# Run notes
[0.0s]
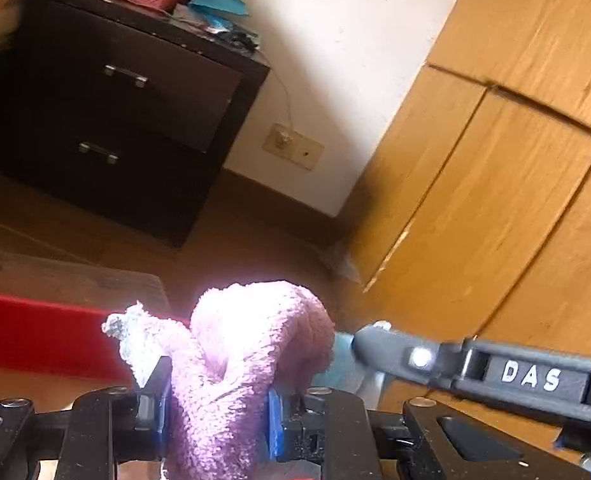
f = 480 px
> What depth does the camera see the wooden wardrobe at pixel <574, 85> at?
702 millimetres
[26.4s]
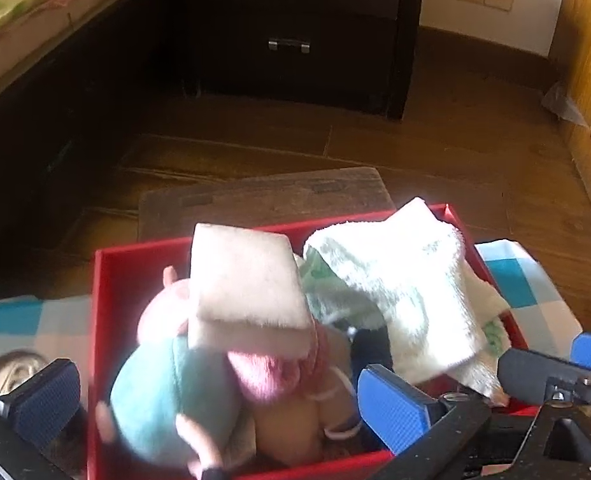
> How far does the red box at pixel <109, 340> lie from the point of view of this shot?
294 millimetres
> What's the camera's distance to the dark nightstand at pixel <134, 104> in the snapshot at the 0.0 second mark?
929 millimetres
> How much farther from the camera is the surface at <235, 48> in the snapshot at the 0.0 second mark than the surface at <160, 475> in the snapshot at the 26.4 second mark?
750 millimetres
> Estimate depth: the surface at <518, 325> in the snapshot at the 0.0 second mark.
677 millimetres
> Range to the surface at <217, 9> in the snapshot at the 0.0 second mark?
1085 millimetres
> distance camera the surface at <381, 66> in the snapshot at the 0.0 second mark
1334 millimetres
